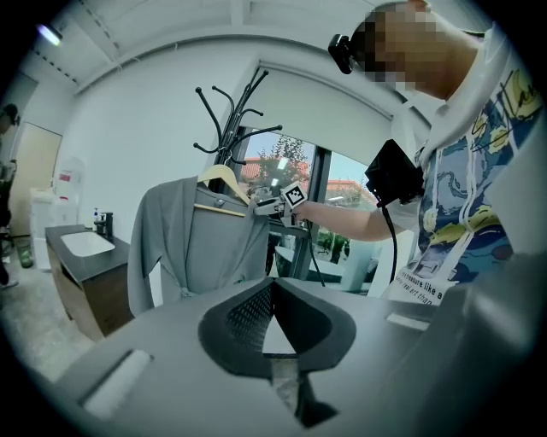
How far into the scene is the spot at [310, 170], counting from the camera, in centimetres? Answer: ~100.2 centimetres
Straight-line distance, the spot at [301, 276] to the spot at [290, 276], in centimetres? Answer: ~11.7 centimetres
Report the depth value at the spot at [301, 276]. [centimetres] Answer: ~97.8 centimetres
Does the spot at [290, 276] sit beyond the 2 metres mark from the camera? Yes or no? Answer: no
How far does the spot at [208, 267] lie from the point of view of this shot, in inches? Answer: ~16.0 inches
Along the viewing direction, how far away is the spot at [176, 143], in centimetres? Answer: ~60.8 centimetres
